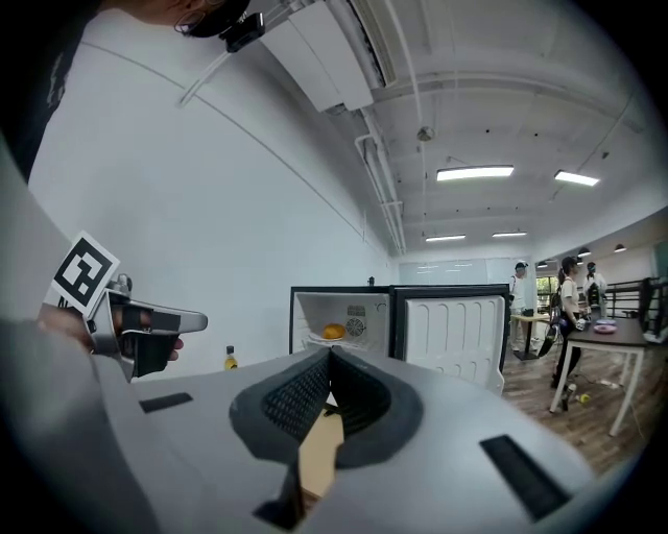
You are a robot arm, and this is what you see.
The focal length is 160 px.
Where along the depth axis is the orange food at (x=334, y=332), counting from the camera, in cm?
57.9cm

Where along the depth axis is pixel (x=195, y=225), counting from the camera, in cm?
49.9cm

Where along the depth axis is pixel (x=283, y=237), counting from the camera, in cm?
95.0cm

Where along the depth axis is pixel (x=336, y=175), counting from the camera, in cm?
166.5cm

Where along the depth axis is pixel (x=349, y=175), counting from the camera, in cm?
199.8cm

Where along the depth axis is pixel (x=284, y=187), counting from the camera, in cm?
95.9cm

